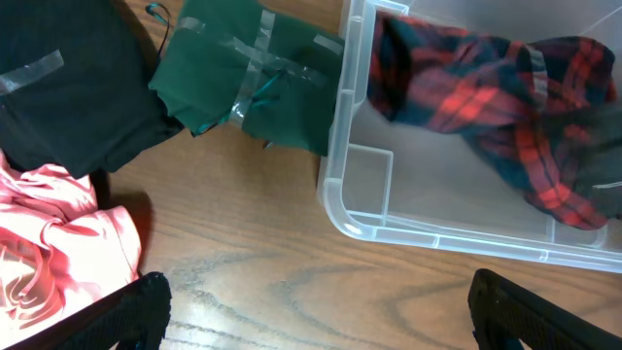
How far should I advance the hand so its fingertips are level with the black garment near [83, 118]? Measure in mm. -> 168
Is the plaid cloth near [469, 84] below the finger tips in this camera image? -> no
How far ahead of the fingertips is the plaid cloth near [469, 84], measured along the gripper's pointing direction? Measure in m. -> 0.223
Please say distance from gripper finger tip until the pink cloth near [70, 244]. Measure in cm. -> 22.6
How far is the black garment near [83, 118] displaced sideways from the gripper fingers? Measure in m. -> 0.180 left
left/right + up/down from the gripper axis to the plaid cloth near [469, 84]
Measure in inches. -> 5.6 right, 0.8 up
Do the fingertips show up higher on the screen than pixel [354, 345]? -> yes
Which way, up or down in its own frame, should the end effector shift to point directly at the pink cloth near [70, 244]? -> down
